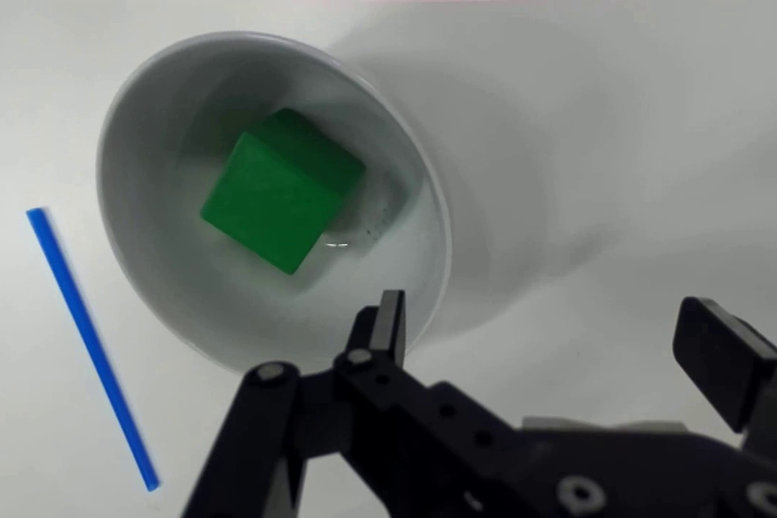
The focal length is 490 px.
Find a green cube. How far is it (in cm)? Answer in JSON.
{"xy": [280, 190], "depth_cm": 22.4}
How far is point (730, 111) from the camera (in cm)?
23.2
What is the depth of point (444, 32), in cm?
24.0
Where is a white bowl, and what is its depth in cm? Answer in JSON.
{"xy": [152, 180], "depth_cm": 22.9}
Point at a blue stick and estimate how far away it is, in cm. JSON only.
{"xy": [92, 345], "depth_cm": 35.9}
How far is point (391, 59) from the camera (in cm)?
24.8
